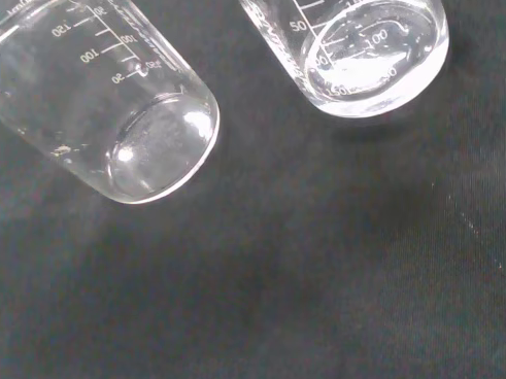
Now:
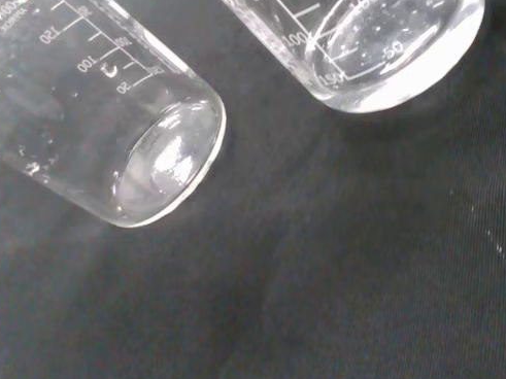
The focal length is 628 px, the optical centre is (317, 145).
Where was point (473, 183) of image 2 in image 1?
[448, 178]
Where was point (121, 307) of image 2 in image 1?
[135, 272]
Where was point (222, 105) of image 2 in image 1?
[215, 101]
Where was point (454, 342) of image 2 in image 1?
[442, 291]
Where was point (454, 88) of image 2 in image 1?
[427, 104]
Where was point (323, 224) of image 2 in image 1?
[325, 205]
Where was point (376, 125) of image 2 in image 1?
[363, 128]
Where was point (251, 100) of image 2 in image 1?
[241, 98]
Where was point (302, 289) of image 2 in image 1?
[313, 255]
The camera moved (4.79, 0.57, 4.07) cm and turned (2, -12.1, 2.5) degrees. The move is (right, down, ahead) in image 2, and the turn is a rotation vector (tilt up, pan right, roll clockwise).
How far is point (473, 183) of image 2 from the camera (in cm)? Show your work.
Same point in image 1: (448, 178)
Lens distortion: small
With the camera's turn undone = (448, 178) rotated by (-2, 12.1, -2.5) degrees = (598, 194)
Disparity in x = 598 - 473 = 125 px
Pixels from centre = 598 - 317 = 281 px
Depth = (focal length * move right - pixels from centre * move ahead) / disparity = (628 * 4.79 - 281 * 4.07) / 125 = (3008.12 - 1143.67) / 125 = 1864.45 / 125 = 14.9 cm
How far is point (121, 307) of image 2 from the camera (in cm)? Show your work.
Same point in image 1: (135, 272)
Lens distortion: small
With the camera's turn undone = (135, 272) rotated by (-2, 12.1, -2.5) degrees = (277, 295)
Disparity in x = 277 - 121 = 156 px
Pixels from centre = 277 - 317 = -40 px
Depth = (focal length * move right - pixels from centre * move ahead) / disparity = (628 * 4.79 - (-40) * 4.07) / 156 = (3008.12 - (-162.8)) / 156 = 3170.92 / 156 = 20.3 cm
